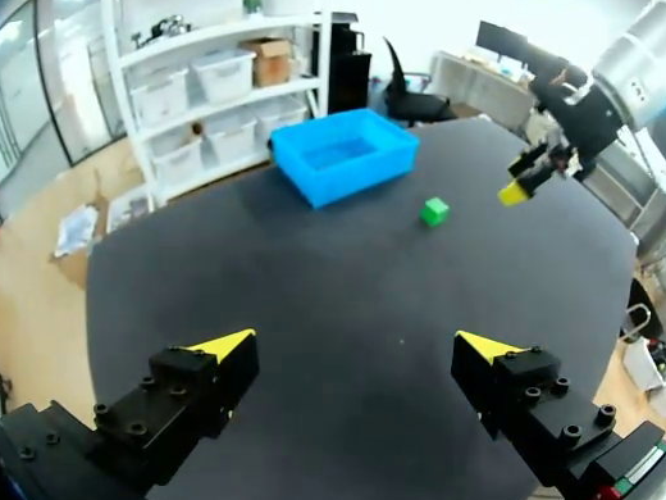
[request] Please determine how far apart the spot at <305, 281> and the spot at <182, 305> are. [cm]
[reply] approximately 17.0 centimeters
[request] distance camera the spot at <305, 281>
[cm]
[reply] approximately 34.6 centimeters
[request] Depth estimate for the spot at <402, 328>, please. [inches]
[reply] approximately 12.1 inches
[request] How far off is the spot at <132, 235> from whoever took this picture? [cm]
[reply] approximately 37.9 centimeters
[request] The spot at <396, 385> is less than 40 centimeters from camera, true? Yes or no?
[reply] yes
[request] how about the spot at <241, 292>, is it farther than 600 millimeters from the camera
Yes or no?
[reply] no
